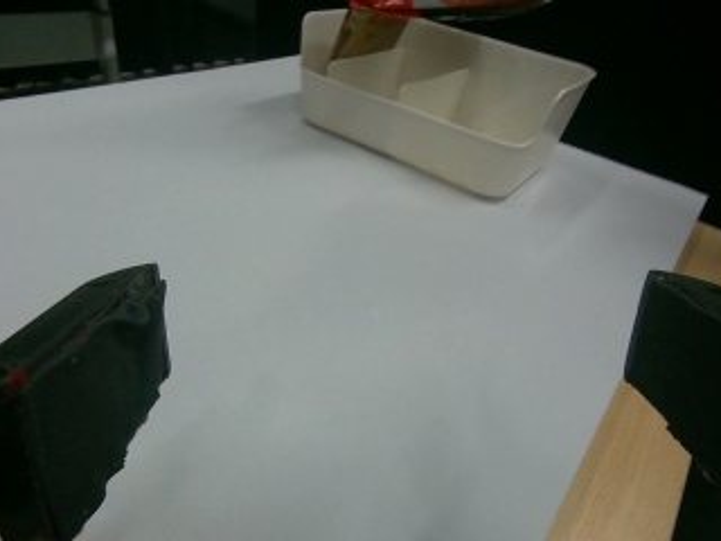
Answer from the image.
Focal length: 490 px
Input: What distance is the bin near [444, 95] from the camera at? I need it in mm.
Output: Approx. 462 mm.
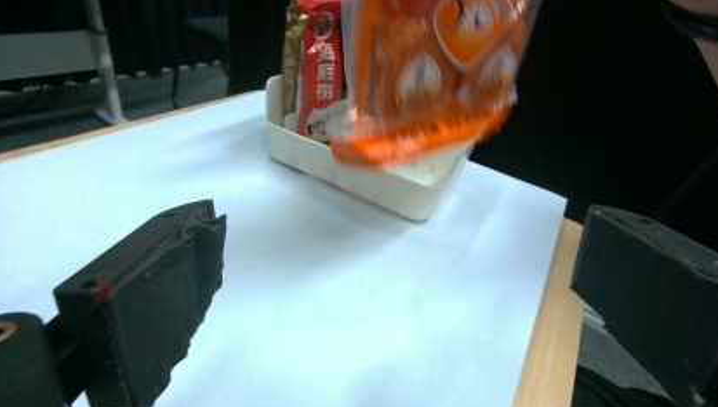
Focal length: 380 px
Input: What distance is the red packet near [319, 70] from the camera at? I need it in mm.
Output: Approx. 382 mm.
